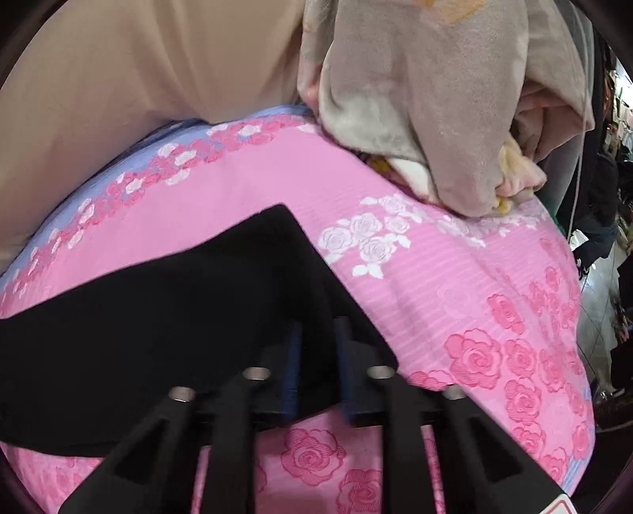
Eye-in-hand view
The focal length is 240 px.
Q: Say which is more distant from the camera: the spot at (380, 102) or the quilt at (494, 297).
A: the spot at (380, 102)
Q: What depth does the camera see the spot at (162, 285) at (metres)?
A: about 0.141 m
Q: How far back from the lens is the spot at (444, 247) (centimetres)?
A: about 16.4 cm
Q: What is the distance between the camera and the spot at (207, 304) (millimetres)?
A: about 131 mm
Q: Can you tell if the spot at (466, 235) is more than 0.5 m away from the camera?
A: no
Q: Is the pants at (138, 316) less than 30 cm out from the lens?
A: yes
